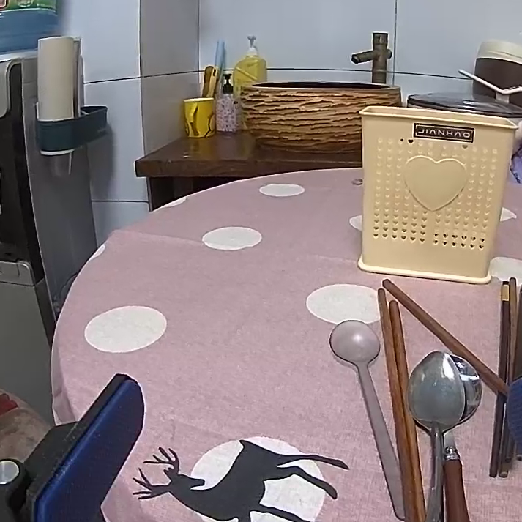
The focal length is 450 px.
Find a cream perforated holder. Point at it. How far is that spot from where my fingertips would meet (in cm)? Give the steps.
Where the fingertips would meet: pixel (321, 364), depth ≈ 13.1 cm
Cream perforated holder: pixel (434, 168), depth ≈ 38.7 cm
Ahead = object depth - fingertip depth = 38.7 - 13.1 = 25.6 cm
Right of the fingertips ≈ 9.9 cm
Down from the fingertips ≈ -10.4 cm
Straight-line distance = sqrt(ahead^2 + right^2 + down^2) = sqrt(25.6^2 + 9.9^2 + (-10.4)^2) = 29.4 cm
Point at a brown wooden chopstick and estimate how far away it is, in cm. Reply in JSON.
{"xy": [405, 439], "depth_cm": 23.5}
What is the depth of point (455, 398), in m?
0.251
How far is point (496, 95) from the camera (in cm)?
95.8
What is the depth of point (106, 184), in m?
1.014
